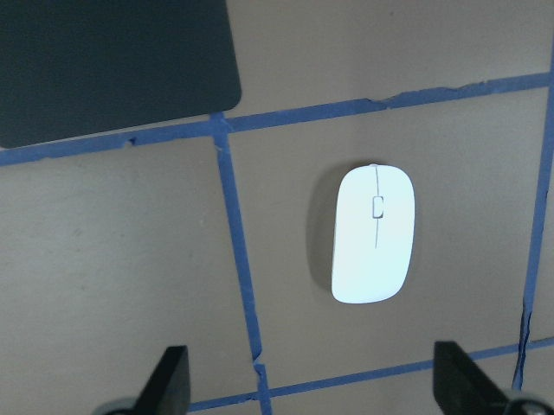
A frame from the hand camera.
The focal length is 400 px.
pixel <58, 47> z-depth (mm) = 241
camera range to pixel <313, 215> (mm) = 300
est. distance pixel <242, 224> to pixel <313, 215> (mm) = 53
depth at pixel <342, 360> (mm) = 355
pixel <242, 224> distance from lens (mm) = 297
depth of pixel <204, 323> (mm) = 326
